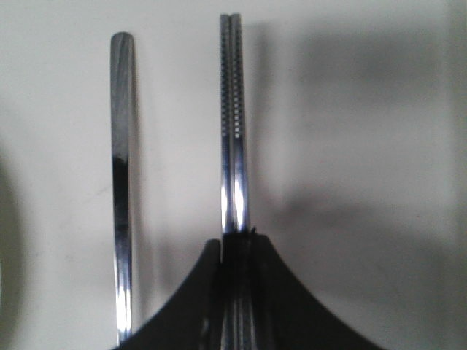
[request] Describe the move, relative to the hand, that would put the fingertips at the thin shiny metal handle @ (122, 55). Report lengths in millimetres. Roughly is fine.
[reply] 49 millimeters left; 61 millimeters up; 60 millimeters forward
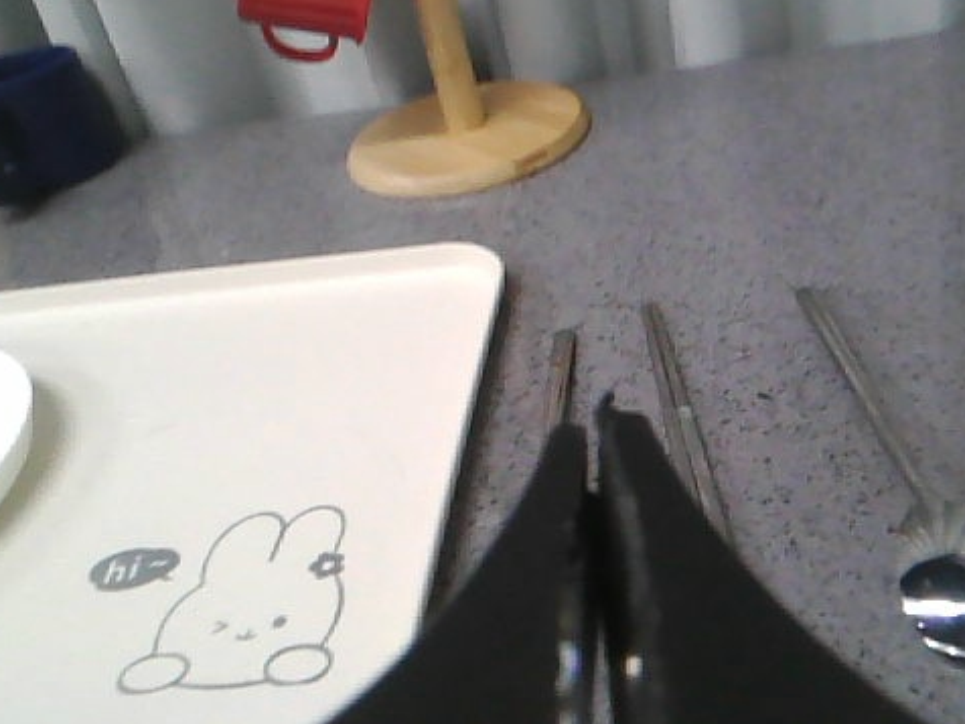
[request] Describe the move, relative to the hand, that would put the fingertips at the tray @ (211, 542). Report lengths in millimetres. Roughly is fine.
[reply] 133 millimeters left; 157 millimeters down; 190 millimeters forward
